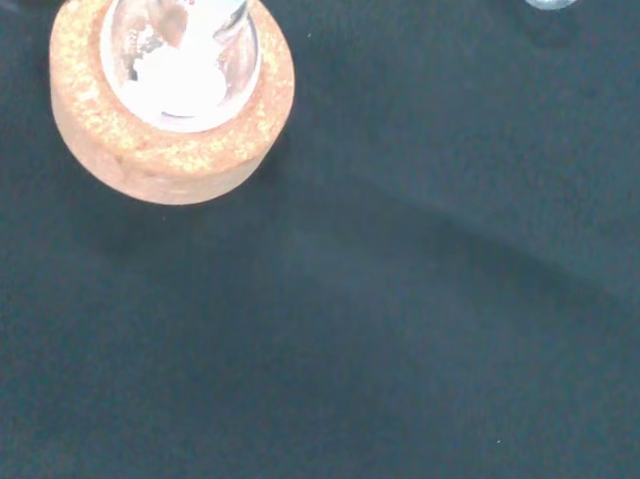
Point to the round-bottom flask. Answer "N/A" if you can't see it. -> (x=182, y=49)
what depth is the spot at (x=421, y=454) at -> Somewhere near 24.6 cm.
